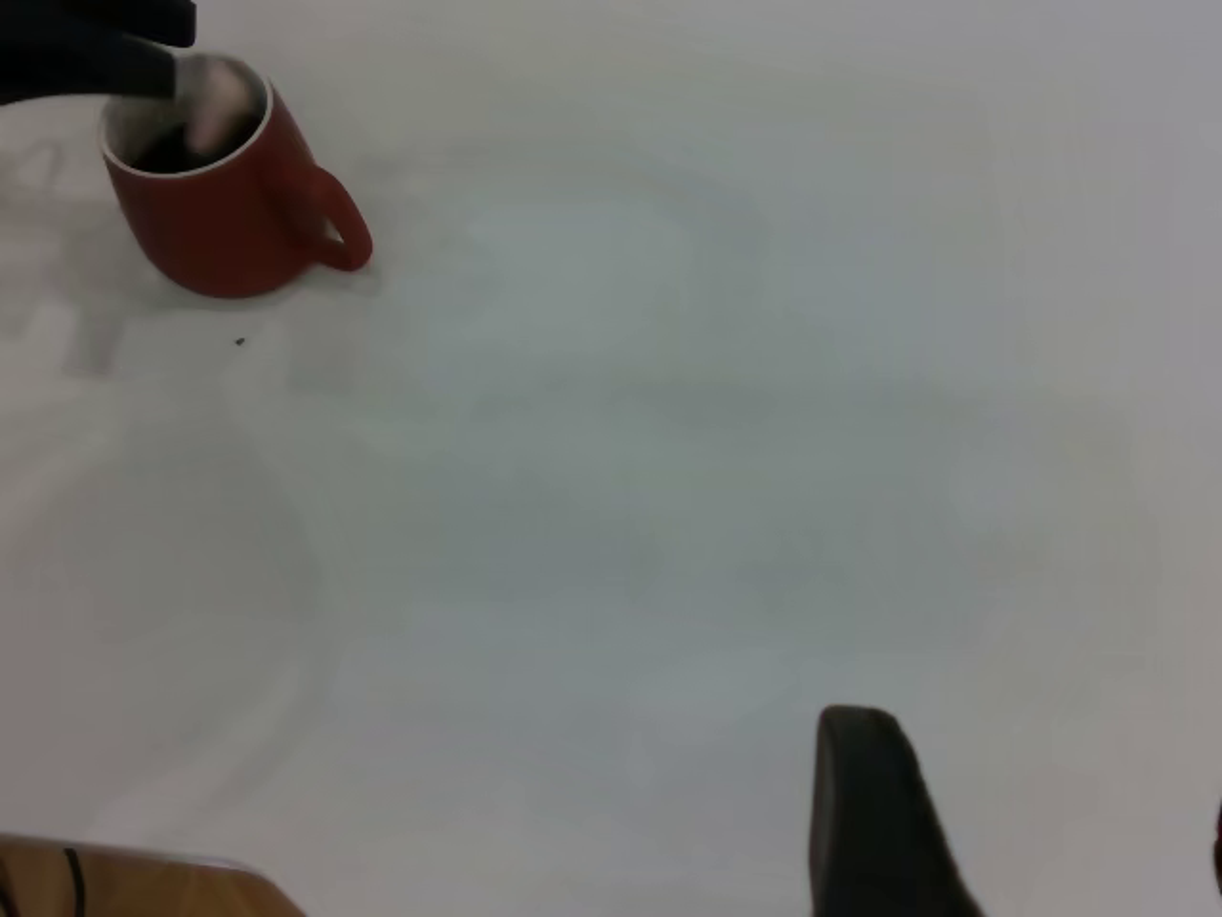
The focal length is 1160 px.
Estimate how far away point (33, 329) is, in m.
0.52
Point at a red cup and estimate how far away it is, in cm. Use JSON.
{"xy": [231, 228], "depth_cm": 48.4}
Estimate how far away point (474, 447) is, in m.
0.49
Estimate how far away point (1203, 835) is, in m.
0.41
